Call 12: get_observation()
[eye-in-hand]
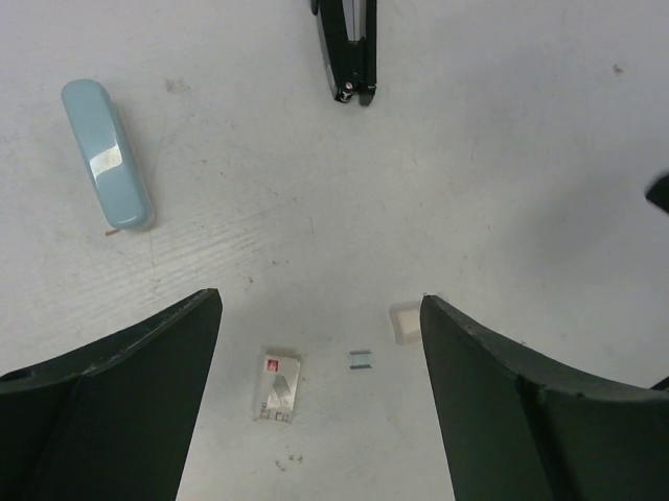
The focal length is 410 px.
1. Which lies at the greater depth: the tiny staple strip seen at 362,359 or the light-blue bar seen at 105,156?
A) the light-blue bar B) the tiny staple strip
B) the tiny staple strip
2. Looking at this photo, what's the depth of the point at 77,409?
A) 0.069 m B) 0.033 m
A) 0.069 m
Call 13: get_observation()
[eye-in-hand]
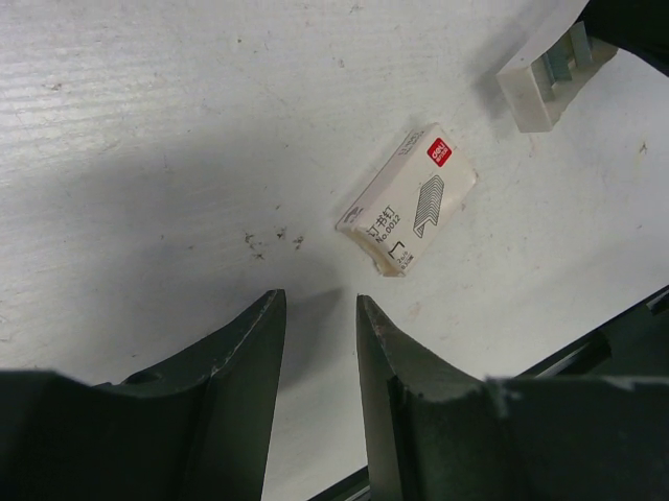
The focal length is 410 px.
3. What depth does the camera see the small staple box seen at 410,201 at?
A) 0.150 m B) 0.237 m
A) 0.150 m
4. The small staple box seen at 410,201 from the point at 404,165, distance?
0.013 m.
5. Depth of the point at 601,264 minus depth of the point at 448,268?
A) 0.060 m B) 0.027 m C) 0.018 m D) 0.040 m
A) 0.060 m
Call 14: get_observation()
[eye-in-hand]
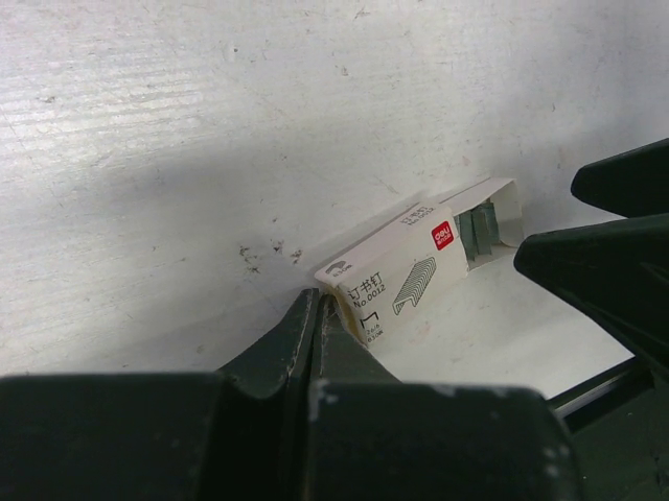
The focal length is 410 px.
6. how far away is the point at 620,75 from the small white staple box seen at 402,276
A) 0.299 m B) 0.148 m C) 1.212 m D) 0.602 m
B) 0.148 m
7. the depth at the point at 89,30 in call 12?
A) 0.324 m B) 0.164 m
A) 0.324 m
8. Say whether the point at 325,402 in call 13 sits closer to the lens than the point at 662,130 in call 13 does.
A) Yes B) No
A) Yes
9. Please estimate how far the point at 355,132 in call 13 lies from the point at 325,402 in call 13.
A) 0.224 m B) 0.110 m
B) 0.110 m
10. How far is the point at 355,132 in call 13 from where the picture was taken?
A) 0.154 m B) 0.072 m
A) 0.154 m
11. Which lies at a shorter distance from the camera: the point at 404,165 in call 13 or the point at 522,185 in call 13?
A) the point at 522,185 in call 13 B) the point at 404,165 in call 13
B) the point at 404,165 in call 13
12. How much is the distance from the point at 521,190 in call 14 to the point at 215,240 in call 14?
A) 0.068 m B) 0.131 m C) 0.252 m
B) 0.131 m
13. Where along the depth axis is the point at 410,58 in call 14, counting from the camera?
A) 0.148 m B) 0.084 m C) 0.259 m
A) 0.148 m
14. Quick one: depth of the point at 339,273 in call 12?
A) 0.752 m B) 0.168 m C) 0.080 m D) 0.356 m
D) 0.356 m
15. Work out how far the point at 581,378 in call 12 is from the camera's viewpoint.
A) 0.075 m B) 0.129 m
A) 0.075 m
